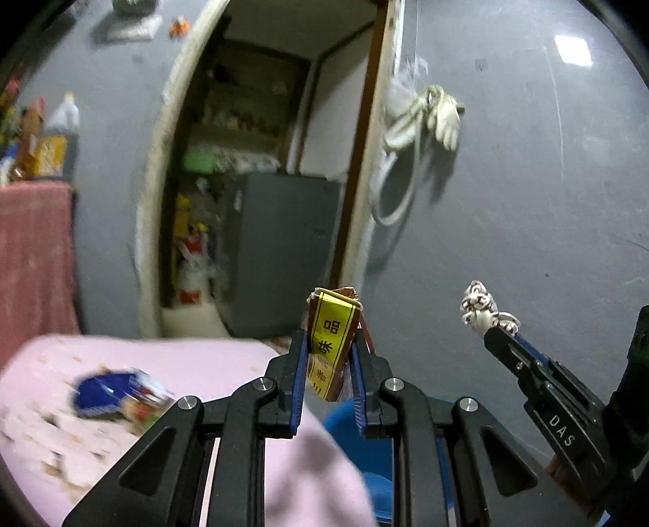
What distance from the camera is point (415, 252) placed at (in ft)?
2.734

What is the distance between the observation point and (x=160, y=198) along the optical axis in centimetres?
56.6

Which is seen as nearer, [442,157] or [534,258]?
[534,258]

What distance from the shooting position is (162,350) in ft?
0.991

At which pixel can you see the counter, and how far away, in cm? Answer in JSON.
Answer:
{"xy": [195, 356], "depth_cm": 31.4}

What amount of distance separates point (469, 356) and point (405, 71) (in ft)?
3.528

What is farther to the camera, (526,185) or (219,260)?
(219,260)

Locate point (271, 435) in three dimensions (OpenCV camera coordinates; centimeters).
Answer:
(-1.7, 5.2, 6.6)

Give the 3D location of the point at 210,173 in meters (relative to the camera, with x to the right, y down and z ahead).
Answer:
(-0.799, -0.695, 1.492)

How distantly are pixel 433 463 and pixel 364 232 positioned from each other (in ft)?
2.905

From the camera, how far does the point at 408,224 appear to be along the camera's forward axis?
865mm

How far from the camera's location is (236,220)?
108.2 cm

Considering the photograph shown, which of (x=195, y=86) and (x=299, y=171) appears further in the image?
(x=299, y=171)

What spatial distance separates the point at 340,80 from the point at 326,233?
3.601 ft

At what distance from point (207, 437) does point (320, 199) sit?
3.972ft

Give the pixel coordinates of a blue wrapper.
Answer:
(108, 390)

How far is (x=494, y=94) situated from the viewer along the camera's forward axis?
1.624 ft

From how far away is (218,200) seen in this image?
1441mm

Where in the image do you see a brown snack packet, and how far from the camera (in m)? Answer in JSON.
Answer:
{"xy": [333, 345], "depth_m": 0.111}

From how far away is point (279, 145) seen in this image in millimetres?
1815
